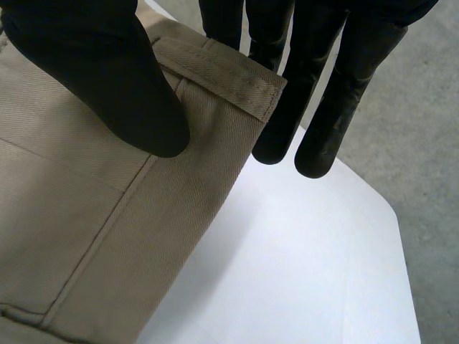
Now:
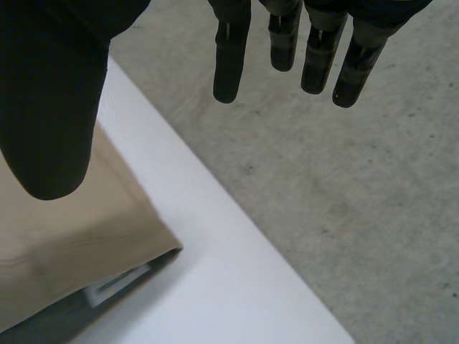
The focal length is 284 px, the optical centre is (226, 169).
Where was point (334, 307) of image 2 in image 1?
[365, 173]
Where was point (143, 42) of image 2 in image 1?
out of view
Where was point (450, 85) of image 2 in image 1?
out of view
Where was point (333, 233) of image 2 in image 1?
[358, 105]
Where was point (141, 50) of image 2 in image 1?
out of view
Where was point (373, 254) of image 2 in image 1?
[399, 117]
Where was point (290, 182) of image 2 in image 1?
hidden
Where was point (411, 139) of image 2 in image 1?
out of view
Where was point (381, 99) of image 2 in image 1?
out of view
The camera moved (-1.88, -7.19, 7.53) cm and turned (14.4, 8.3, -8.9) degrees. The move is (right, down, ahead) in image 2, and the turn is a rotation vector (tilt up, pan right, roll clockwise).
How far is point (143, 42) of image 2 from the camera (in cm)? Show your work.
In image 1: out of view, so can't triangulate
Depth by eye ~ 65.9 cm
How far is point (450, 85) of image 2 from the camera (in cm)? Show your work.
In image 1: out of view, so can't triangulate
Depth by eye ~ 48.7 cm
